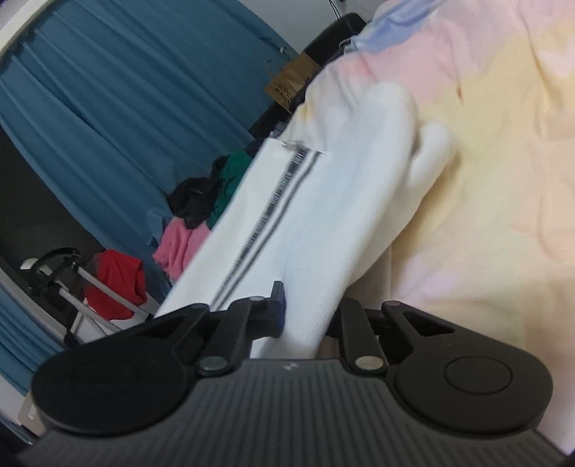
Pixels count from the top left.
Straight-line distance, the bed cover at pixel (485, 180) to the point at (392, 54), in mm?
From the bed cover at pixel (485, 180) to the point at (392, 54) it is 286 mm.

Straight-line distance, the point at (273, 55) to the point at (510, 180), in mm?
From the point at (273, 55) to the point at (510, 180) it is 1603 mm.

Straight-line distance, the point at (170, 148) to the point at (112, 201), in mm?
From the point at (170, 148) to the point at (112, 201) it is 417 mm.

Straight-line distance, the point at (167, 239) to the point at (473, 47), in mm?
From the point at (167, 239) to the point at (473, 47) it is 1226 mm.

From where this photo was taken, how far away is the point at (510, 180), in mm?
The camera sees the point at (510, 180) at a depth of 107 mm.

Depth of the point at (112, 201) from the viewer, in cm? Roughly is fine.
The camera sees the point at (112, 201) at a depth of 115 cm.

